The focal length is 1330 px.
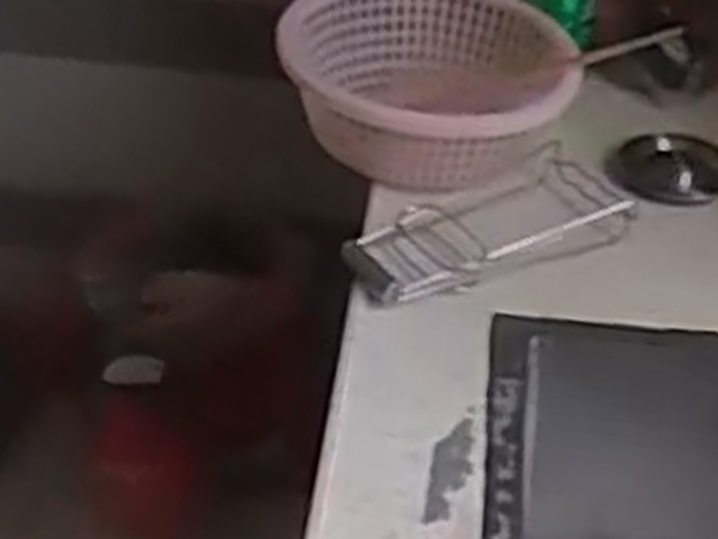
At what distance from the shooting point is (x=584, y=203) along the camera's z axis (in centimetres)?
88.3

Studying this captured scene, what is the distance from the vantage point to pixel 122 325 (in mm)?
1476

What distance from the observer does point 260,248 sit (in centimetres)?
158.6

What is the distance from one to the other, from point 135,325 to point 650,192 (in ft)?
2.460

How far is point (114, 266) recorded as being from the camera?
148.2cm

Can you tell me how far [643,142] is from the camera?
889 mm

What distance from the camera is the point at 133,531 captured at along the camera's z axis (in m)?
1.685

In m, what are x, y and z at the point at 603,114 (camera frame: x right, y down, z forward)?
(0.179, -0.113, 0.963)

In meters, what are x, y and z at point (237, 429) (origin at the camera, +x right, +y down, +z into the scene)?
(-0.143, 0.190, 1.584)

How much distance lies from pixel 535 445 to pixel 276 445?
76.3 centimetres

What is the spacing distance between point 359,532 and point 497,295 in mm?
193

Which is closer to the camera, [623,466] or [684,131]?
[623,466]

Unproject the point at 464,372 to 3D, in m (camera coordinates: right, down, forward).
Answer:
(0.060, 0.058, 0.748)

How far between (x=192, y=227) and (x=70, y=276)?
0.172m

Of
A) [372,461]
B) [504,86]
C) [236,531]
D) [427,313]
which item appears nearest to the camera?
[372,461]

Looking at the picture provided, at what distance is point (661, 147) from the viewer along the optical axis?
91.0cm

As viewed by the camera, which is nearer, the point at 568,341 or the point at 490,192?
the point at 568,341

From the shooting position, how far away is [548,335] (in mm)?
790

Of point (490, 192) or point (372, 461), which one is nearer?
point (372, 461)

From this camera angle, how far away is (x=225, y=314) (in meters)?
1.578

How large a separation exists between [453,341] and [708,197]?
22.2 cm

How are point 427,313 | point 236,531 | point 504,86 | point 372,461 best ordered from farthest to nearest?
point 236,531
point 504,86
point 427,313
point 372,461

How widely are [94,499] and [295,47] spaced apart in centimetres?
98.4
